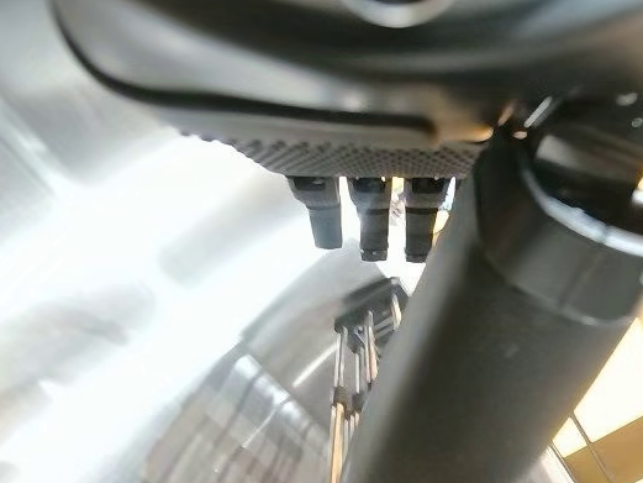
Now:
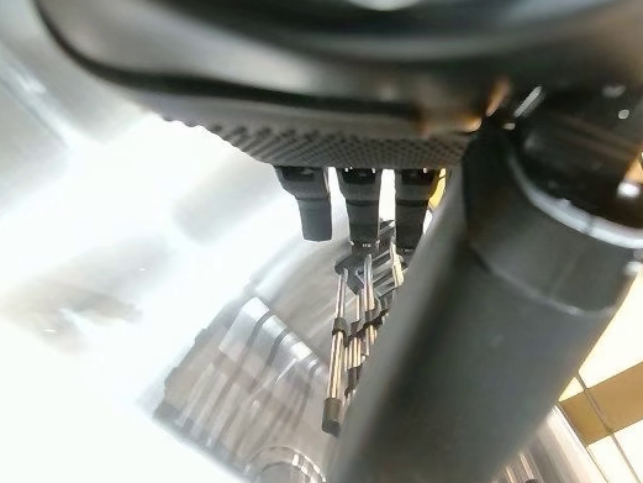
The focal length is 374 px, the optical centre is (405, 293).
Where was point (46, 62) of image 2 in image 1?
[46, 116]
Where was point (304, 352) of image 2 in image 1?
[297, 412]
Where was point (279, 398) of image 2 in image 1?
[268, 466]
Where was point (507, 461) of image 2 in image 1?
on the gripper
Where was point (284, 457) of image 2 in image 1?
out of view
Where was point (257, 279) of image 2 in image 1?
[250, 334]
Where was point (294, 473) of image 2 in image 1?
out of view
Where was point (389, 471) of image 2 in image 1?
on the gripper
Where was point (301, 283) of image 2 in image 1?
[298, 339]
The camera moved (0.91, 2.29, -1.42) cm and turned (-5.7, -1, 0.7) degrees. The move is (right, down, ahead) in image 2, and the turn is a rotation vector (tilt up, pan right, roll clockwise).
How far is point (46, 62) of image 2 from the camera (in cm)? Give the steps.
In image 1: (46, 116)
Lens distortion: too large to triangulate
Depth ≈ 33.2 cm
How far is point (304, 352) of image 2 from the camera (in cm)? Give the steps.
In image 1: (297, 412)
Lens distortion: small
Corrected for the turn = (297, 412) rotated by (5.7, 1, -0.7) degrees = (308, 373)
Parallax in y = 373 - 352 = 21 px
Pixels from centre = 373 - 293 = 80 px
Depth = (focal length × move down - pixels from centre × move ahead) / parallax = (374 × 2.29 - 80 × (-1.42)) / 21 = (856.46 - (-113.6)) / 21 = 970.06 / 21 = 46.2 cm
